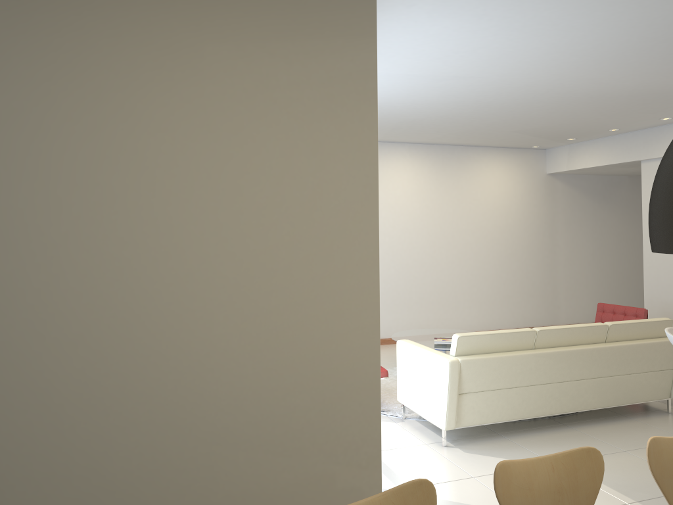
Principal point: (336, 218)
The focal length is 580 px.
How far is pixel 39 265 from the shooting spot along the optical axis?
230 centimetres

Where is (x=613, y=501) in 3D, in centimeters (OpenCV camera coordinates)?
(180, 184, 378)

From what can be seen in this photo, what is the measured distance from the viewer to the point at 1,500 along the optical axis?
223 centimetres

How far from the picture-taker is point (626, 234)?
425 inches

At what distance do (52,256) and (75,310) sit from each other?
0.76ft

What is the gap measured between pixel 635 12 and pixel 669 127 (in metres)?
4.80

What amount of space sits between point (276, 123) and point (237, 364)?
109 centimetres

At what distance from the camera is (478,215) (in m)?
9.75

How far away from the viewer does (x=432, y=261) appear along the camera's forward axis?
9440 mm

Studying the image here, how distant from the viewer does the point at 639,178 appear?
1094cm

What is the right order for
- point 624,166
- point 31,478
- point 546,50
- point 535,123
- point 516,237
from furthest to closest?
point 516,237
point 624,166
point 535,123
point 546,50
point 31,478

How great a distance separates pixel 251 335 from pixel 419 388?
293 cm

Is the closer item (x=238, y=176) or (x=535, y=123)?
(x=238, y=176)

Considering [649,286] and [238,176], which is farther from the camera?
[649,286]

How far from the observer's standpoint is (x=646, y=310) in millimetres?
7013

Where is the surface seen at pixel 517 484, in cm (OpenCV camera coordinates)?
(69, 101, 220)

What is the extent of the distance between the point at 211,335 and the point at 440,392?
2.80 meters

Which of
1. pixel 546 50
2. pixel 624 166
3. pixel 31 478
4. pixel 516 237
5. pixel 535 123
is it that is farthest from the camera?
pixel 516 237

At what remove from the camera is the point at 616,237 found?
35.2 feet

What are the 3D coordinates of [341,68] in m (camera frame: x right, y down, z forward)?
(0.02, -0.71, 2.75)

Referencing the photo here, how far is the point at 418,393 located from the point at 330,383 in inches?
104

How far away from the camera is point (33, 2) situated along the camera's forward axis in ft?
7.59

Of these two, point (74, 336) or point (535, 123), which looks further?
point (535, 123)
